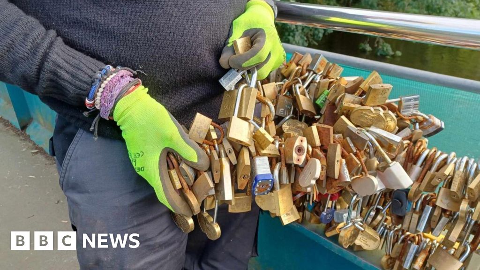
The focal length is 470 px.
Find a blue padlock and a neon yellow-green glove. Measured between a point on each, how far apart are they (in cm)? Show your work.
Blue padlock: pixel (261, 176), depth ≈ 62.9 cm
Neon yellow-green glove: pixel (156, 144), depth ≈ 64.3 cm
Difference across the image ≈ 14.8 cm
Depth difference = 64.3 - 62.9 = 1.4 cm
Distance = √(difference across the image² + depth difference²) = √(14.8² + 1.4²) = 14.9 cm
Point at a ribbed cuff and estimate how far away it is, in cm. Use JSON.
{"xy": [68, 74], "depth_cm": 61.7}
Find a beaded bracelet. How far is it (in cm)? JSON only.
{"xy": [96, 85], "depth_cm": 62.6}
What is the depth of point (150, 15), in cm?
65.3
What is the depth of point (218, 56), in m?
0.722
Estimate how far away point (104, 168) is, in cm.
67.6
